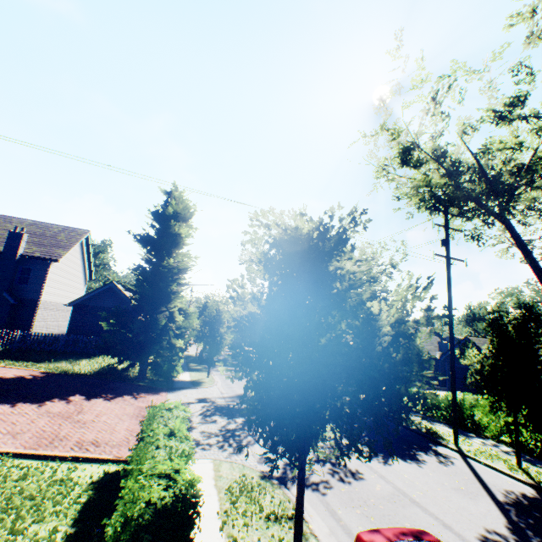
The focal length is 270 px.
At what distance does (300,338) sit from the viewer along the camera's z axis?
17.4 feet

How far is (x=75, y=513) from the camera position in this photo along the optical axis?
5699 mm

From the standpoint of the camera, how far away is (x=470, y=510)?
7680mm

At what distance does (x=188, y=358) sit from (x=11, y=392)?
878 inches

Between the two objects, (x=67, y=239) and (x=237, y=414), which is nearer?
(x=237, y=414)

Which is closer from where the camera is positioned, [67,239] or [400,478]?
[400,478]

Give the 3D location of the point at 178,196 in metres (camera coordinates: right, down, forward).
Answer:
(-7.24, -5.79, 21.17)

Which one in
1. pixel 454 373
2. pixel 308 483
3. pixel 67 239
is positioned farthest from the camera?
pixel 67 239

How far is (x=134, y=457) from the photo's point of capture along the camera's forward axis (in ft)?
17.0

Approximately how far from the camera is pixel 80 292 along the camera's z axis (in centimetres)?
3058

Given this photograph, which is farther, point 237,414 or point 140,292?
point 140,292

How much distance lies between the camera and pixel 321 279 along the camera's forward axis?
554 cm

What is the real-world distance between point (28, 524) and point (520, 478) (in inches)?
579

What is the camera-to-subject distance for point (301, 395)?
14.7 feet

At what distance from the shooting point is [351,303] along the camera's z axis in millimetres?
5738

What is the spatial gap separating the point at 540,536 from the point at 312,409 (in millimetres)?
7454

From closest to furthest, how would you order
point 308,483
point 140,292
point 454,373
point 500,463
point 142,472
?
point 142,472 < point 308,483 < point 500,463 < point 454,373 < point 140,292

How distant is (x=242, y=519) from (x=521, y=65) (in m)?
18.5

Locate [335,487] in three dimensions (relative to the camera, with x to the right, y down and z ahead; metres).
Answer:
(1.95, 6.52, 8.17)

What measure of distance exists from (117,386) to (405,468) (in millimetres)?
15195

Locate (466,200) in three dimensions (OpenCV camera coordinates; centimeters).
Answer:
(1277, -463, 1773)

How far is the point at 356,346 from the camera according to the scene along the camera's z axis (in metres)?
3.96

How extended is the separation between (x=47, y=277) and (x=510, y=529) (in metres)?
29.9
